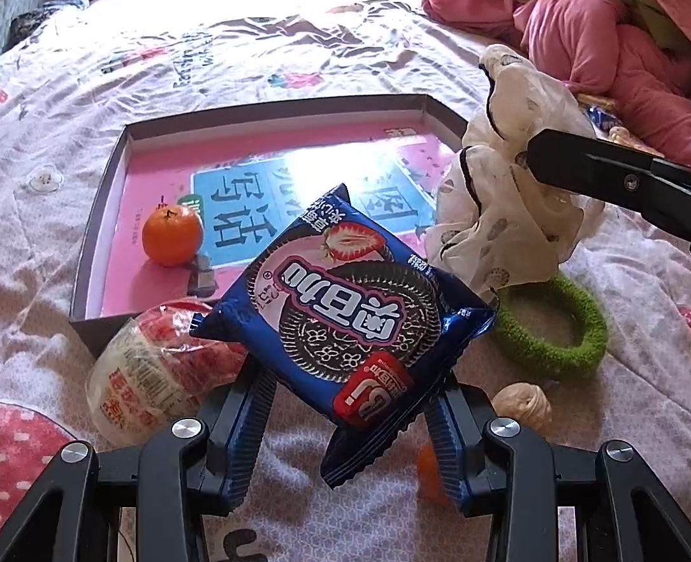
Q1. Checking: how far is the walnut near column 524, row 404 from the orange near column 172, row 235 (centimeters)?
A1. About 20.1 cm.

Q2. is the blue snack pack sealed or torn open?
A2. it looks sealed

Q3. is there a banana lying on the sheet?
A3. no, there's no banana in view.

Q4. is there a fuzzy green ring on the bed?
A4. yes, on the right side

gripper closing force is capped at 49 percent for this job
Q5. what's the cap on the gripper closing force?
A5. the closing force is capped at 49 percent.

